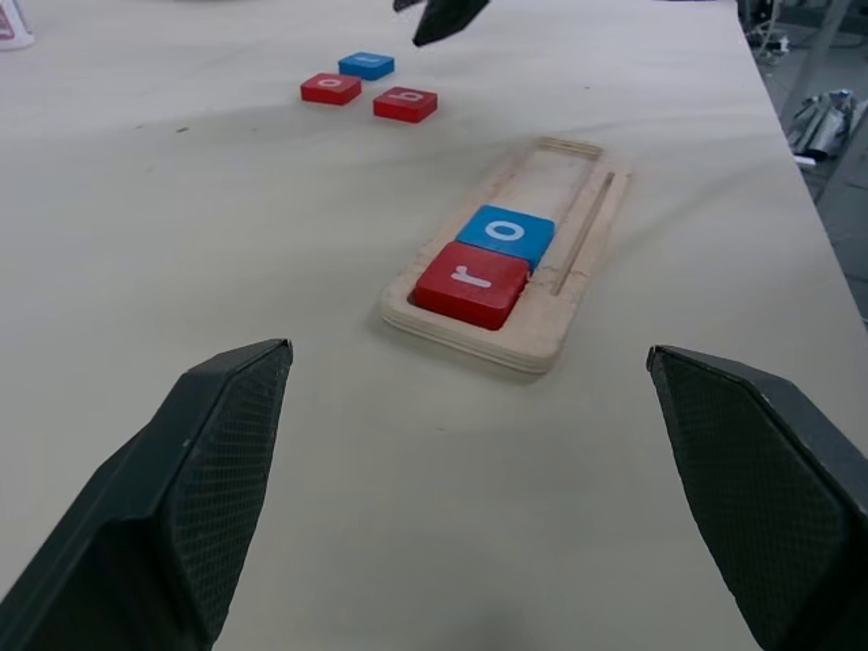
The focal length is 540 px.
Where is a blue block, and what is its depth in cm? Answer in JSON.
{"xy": [513, 233], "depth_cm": 20.0}
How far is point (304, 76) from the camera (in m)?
0.40
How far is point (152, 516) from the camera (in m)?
0.06
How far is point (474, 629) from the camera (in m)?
0.11
